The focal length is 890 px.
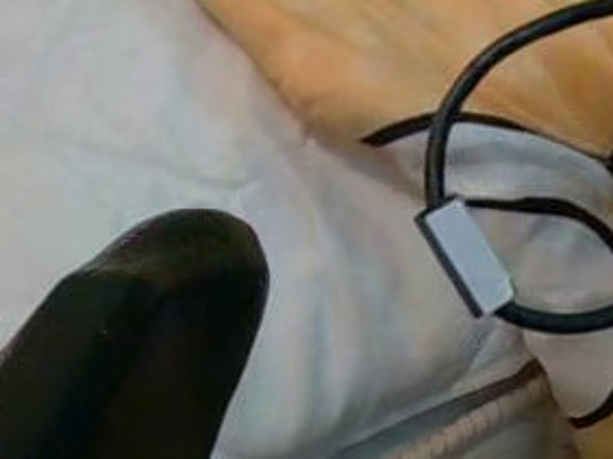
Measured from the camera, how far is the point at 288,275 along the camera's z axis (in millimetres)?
321

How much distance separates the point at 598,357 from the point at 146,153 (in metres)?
0.180

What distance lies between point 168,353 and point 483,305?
0.151 meters

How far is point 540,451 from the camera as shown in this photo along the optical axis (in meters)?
0.387

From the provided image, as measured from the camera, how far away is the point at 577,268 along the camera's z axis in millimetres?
299

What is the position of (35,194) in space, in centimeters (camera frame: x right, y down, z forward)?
(-9.4, -1.3, 33.4)

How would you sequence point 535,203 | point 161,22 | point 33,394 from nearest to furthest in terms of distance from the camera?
point 33,394
point 535,203
point 161,22

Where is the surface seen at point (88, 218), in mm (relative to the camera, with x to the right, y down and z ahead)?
(-75, -4, 328)

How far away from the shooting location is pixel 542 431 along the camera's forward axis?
378 mm

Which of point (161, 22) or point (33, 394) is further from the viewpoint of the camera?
point (161, 22)

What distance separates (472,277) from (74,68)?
207 millimetres

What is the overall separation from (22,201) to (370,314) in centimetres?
12.9

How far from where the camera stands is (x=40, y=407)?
6.7 cm

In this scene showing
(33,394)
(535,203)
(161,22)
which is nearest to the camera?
(33,394)

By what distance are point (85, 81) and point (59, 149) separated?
0.105 ft

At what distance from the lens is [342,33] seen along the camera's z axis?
1.065ft

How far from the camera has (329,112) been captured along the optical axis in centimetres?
31.1

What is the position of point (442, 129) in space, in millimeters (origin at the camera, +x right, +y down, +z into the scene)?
(38, -28, 243)

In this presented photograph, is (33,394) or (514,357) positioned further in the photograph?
(514,357)

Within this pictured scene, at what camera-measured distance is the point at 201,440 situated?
92mm

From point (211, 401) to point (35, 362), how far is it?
0.086ft

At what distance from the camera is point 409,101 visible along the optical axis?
1.012 ft

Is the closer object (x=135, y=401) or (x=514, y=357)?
(x=135, y=401)
